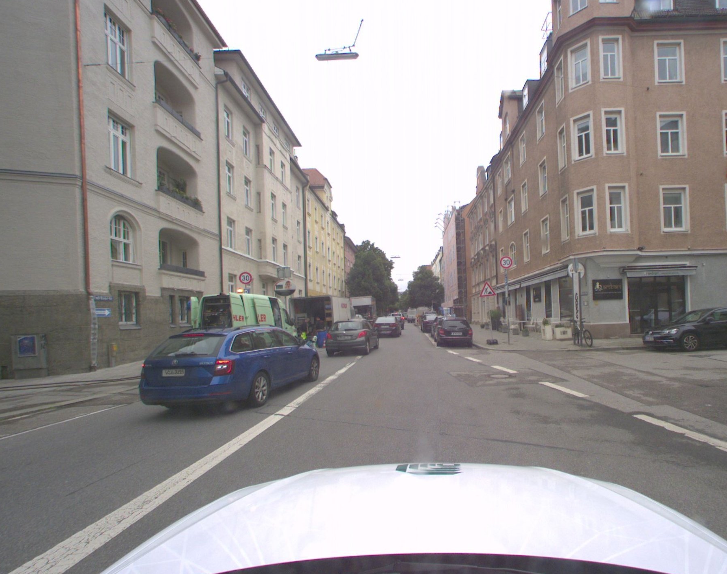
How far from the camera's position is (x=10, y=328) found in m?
14.7

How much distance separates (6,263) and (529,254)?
25.1m

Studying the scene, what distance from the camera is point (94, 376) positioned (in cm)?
1414

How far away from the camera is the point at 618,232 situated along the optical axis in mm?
16034

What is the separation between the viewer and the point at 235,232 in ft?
91.6

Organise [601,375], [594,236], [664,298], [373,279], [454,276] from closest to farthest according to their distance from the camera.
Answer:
1. [601,375]
2. [594,236]
3. [664,298]
4. [454,276]
5. [373,279]

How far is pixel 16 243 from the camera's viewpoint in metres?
15.1

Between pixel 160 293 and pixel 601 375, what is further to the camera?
pixel 160 293

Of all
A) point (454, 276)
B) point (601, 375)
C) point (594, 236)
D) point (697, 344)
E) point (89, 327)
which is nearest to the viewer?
point (601, 375)

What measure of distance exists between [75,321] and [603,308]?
20.5 metres

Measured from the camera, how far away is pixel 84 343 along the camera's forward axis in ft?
49.7

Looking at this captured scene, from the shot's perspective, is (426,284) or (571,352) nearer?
(571,352)

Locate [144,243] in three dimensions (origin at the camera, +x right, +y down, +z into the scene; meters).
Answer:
(-9.19, -1.77, 18.90)

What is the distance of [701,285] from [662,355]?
8317 millimetres

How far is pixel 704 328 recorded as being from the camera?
1128 cm

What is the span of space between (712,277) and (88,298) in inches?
994

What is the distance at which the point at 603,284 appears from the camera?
1634 centimetres

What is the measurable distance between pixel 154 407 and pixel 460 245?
5575 cm

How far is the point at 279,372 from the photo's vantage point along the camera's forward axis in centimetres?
798

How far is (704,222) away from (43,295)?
26.1 meters

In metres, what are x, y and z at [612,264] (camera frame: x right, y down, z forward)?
(11.22, -1.05, 16.35)

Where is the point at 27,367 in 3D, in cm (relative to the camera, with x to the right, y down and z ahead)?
(-1054, 262, 1436)

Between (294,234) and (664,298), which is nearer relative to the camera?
(664,298)
